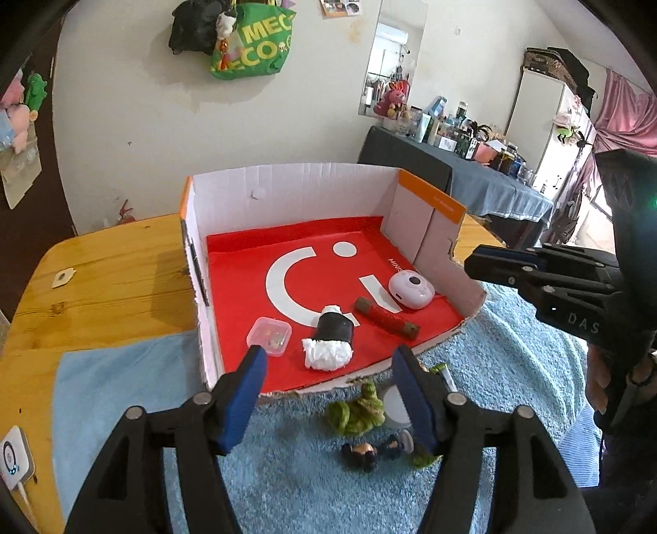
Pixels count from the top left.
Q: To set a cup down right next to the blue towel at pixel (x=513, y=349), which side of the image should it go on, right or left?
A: Right
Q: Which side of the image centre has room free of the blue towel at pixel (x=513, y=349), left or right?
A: Left
